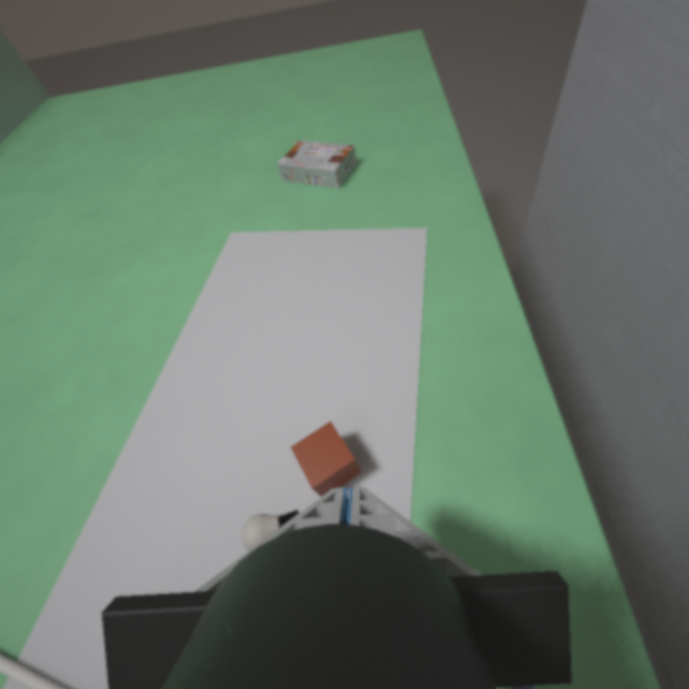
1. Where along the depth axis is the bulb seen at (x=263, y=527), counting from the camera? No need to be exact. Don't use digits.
twenty-two centimetres
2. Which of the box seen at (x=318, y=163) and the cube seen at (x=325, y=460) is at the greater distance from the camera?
the box
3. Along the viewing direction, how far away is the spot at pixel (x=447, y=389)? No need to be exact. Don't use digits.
twenty-seven centimetres
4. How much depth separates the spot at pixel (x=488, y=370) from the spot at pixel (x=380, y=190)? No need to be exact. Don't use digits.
fifteen centimetres
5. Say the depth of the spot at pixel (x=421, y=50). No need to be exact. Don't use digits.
sixty-four centimetres
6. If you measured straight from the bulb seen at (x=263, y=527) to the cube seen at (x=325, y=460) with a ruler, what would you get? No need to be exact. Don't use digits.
five centimetres
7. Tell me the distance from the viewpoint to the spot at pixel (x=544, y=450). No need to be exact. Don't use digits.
twenty-four centimetres
